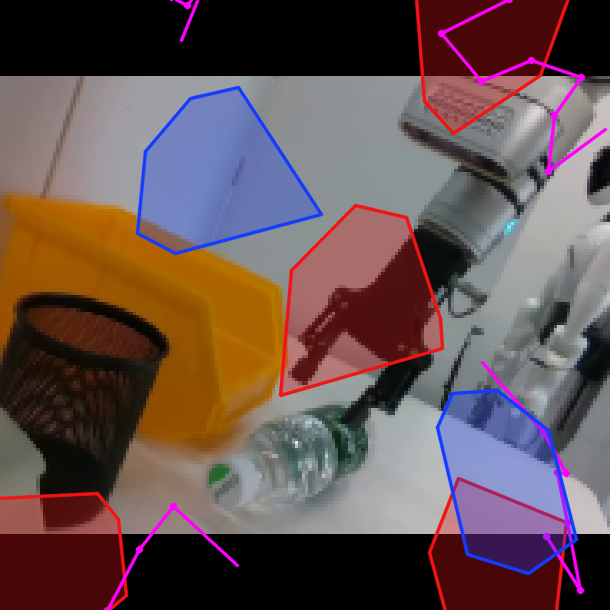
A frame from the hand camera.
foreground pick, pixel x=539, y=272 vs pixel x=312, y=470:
Pixel x=312, y=470
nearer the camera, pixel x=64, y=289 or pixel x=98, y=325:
Pixel x=98, y=325
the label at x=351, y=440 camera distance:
46 centimetres
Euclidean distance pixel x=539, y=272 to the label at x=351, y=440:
241 centimetres
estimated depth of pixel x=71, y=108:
50 centimetres
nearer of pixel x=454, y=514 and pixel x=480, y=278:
Pixel x=454, y=514
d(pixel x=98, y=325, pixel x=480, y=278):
58 centimetres
